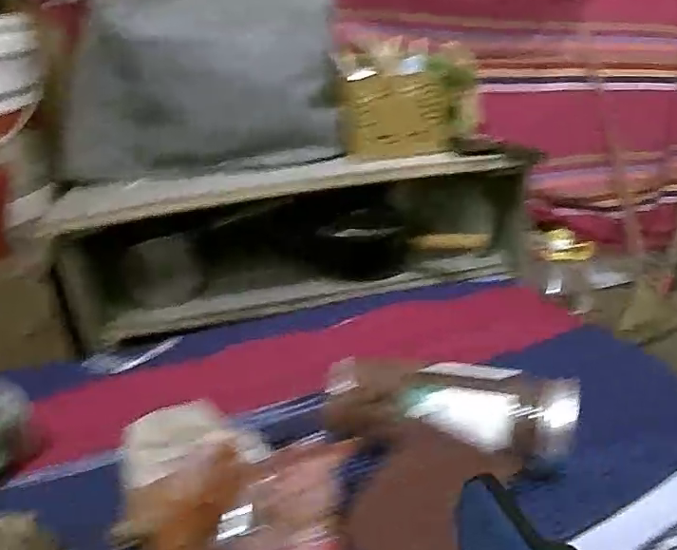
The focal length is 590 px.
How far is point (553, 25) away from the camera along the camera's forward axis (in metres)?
1.305

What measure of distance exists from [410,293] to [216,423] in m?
0.229

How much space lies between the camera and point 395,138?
0.890 meters

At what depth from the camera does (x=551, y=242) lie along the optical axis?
1.207m

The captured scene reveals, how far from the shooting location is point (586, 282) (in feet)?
4.157

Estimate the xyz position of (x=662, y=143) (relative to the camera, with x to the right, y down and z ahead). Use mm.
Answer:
(939, -379, 1467)

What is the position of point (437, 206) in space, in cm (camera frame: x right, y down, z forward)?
(17.3, -11.8, 100.7)

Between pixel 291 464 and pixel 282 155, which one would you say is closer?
pixel 291 464

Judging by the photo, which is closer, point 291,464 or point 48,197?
point 291,464

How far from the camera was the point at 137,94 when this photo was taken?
0.862 m

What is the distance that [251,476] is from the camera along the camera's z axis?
0.265 m

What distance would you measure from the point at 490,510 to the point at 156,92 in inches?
34.32

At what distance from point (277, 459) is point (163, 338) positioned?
2.312 ft

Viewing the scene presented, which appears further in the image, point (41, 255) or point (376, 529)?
point (41, 255)

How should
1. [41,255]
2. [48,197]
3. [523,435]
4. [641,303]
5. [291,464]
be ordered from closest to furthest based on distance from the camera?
[291,464] → [523,435] → [41,255] → [48,197] → [641,303]

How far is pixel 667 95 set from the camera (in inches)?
56.03

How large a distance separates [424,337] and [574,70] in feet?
3.898

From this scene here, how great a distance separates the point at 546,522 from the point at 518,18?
4.153 feet

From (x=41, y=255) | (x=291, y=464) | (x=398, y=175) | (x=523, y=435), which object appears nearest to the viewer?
(x=291, y=464)

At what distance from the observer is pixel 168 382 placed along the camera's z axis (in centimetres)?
43.1

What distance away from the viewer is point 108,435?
379 millimetres

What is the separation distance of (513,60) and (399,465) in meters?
1.241

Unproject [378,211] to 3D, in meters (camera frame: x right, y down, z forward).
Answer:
(0.068, -0.106, 0.980)
